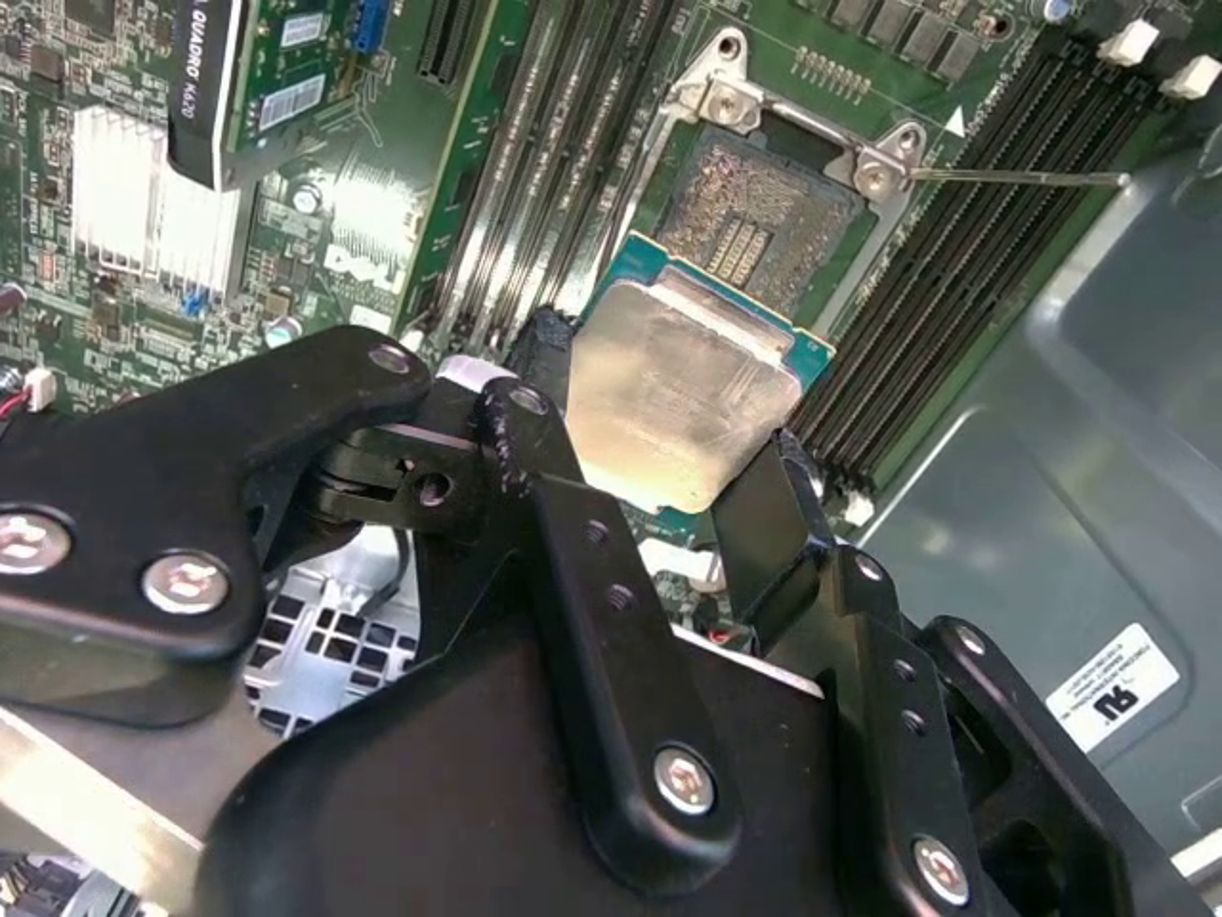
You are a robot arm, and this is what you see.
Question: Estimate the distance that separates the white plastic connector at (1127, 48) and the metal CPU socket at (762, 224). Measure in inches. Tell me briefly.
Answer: Approximately 3.7 inches.

